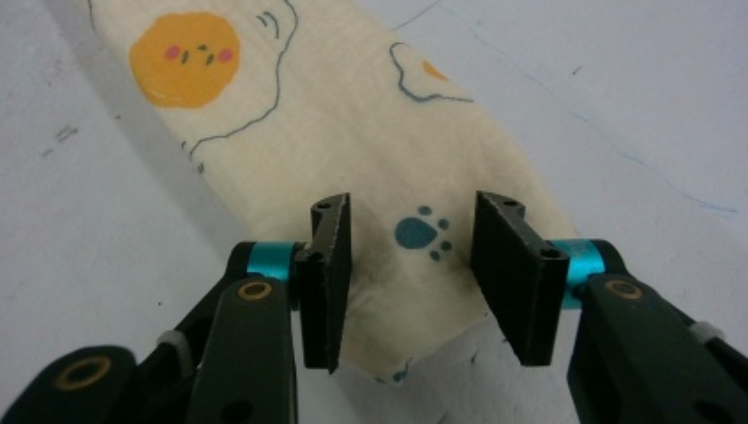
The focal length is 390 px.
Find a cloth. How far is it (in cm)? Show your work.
Position in the image: (309, 110)
Edges: (227, 202), (417, 53)
Size in pixels = √((417 - 227)² + (202 - 53)²) = 241 px
True size ≈ 6.6 cm
Depth = focal length × true size / size in pixels = 390 × 6.6 / 241 = 10.7 cm
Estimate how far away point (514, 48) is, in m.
0.14
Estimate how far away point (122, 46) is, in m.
0.12
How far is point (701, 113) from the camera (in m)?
0.12
